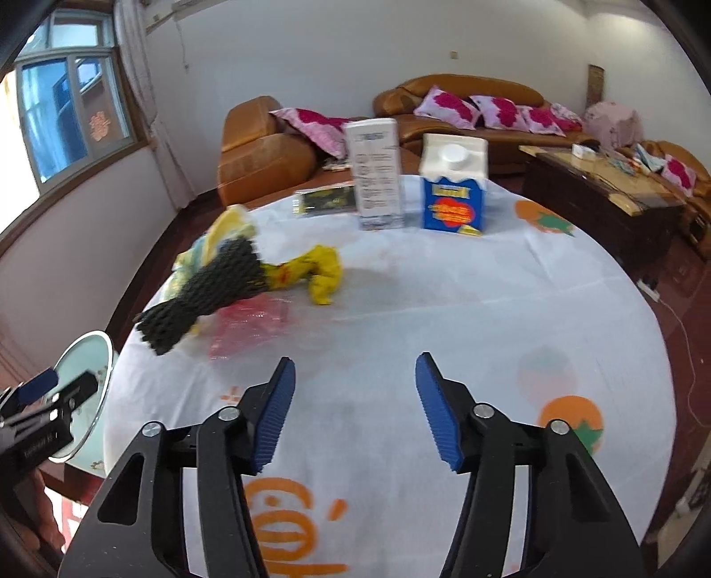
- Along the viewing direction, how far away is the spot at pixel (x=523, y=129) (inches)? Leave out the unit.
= 68.3
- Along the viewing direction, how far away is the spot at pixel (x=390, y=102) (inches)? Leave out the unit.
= 75.2
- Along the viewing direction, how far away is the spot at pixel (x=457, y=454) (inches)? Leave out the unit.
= 2.5
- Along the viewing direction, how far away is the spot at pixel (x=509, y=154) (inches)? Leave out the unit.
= 64.2
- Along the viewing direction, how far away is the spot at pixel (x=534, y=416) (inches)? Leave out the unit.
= 5.4
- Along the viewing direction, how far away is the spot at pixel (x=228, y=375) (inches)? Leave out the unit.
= 7.9
